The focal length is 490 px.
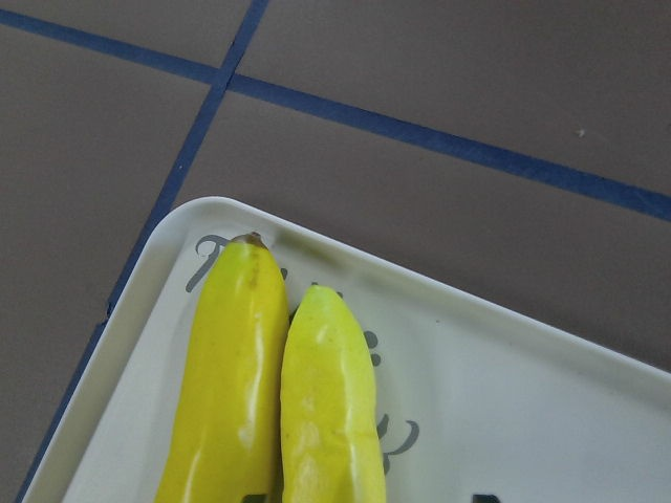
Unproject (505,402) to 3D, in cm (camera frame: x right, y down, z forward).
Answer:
(6.5, 5.7, 18.8)

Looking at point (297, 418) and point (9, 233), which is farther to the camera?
point (9, 233)

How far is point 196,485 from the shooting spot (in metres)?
0.17

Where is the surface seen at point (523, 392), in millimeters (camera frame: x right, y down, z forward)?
(72, 53, 187)

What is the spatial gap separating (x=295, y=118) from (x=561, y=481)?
19.3 centimetres

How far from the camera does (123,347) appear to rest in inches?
9.18

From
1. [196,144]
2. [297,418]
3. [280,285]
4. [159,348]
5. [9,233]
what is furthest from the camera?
[9,233]

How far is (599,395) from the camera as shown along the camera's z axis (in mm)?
180

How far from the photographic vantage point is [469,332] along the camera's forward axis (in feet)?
0.65

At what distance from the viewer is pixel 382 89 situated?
9.17 inches

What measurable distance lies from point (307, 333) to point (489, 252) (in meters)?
0.08

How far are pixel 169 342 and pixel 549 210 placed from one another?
0.18m

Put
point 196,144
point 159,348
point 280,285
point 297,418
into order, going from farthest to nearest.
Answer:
point 196,144 > point 159,348 > point 280,285 > point 297,418

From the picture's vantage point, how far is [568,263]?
195 millimetres

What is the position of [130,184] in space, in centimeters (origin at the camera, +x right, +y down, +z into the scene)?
(-10.9, -3.7, 26.0)

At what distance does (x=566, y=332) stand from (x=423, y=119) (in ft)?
0.36

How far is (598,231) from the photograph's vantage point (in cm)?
19.5

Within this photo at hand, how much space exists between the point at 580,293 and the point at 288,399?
0.12 m

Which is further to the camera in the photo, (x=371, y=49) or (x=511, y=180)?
(x=371, y=49)

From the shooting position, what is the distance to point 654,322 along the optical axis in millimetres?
182

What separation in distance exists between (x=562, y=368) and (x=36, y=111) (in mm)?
313

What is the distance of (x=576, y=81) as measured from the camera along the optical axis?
0.688 feet

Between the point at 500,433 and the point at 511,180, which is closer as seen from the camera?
the point at 500,433
